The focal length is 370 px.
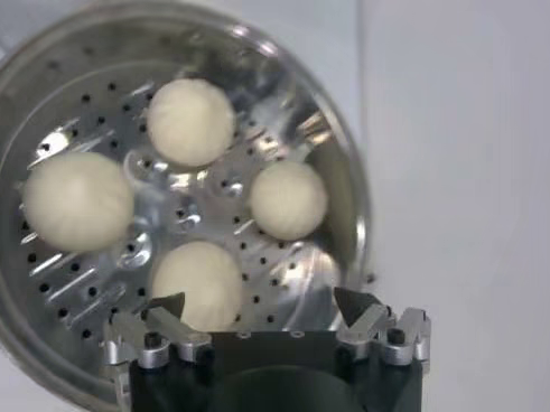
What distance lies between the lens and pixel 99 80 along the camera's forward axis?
30.6 cm

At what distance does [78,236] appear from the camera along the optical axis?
0.242m

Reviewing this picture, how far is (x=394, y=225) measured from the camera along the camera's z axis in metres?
0.559

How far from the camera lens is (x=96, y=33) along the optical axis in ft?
0.850

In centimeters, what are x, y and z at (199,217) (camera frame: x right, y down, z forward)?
(-6.7, 1.1, 32.4)

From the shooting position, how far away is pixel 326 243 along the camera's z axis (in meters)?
0.349

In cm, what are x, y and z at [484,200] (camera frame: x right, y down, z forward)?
(26.5, -0.6, 49.0)

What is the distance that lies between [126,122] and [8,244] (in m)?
0.134

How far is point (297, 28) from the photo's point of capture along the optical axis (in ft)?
2.039

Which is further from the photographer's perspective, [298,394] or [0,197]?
[0,197]

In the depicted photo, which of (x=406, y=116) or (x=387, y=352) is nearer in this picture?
(x=387, y=352)

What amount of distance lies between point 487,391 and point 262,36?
46.1 centimetres

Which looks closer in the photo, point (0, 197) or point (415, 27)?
point (0, 197)

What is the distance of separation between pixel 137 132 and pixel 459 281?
414mm

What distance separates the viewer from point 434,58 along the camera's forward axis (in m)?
0.557

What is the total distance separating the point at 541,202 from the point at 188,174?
0.439 m

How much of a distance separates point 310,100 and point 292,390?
267 mm

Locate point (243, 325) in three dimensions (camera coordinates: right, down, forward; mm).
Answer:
(-28, 106, 324)

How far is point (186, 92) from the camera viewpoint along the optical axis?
29.4cm

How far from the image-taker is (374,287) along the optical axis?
55.7 centimetres

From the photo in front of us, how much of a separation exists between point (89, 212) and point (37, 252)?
6.1 cm

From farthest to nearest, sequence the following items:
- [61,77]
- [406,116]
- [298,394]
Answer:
1. [406,116]
2. [61,77]
3. [298,394]

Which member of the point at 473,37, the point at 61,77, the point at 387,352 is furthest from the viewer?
the point at 473,37
